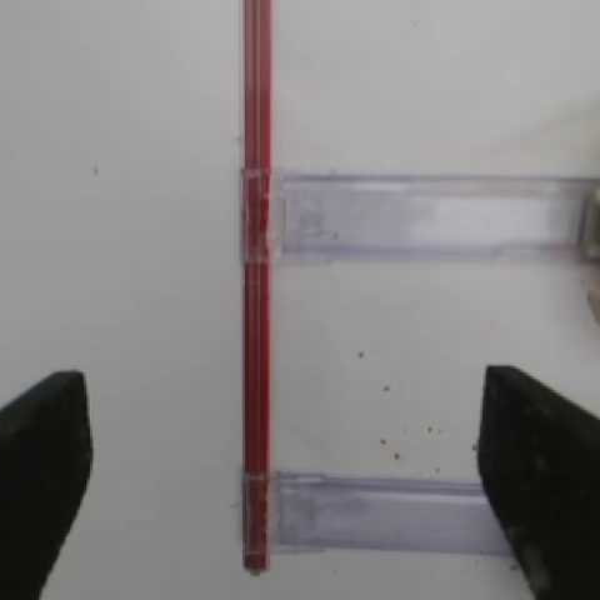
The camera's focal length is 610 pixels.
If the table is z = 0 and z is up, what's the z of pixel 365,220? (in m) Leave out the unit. 0.000
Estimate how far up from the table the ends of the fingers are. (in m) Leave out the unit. 0.135
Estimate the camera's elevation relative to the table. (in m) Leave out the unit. 0.245
